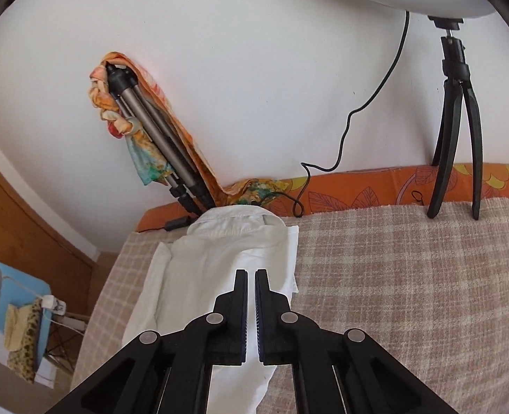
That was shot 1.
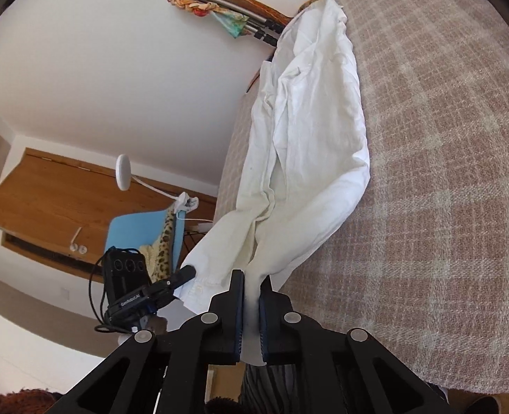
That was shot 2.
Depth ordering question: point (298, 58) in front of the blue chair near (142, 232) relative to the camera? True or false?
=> true
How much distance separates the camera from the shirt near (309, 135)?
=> 8.2 inches
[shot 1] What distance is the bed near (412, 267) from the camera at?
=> 6.7 inches
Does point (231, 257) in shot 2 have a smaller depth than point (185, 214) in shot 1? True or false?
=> true
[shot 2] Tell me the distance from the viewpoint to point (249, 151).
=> 13.5 inches
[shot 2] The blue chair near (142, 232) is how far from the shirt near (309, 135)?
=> 40.0 inches
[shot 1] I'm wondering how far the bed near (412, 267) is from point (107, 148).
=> 22.8 inches
